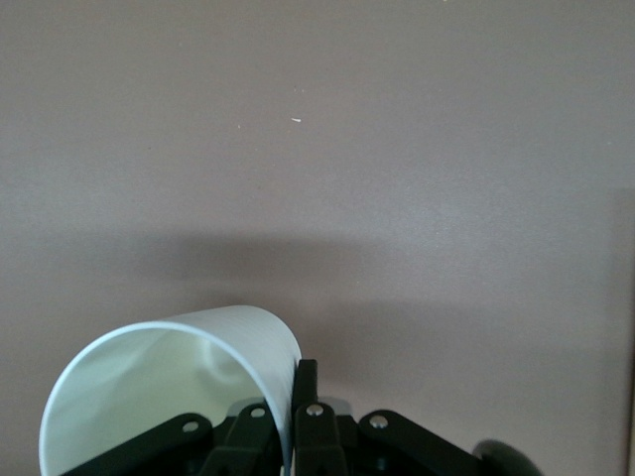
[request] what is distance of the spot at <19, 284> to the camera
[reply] About 27.0cm.
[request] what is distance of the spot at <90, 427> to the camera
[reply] About 14.1cm.
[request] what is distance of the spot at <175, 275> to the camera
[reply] About 26.2cm.
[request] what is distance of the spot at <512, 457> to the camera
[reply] About 26.8cm.
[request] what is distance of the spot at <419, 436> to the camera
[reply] About 10.2cm.
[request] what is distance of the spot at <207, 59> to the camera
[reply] About 26.0cm.
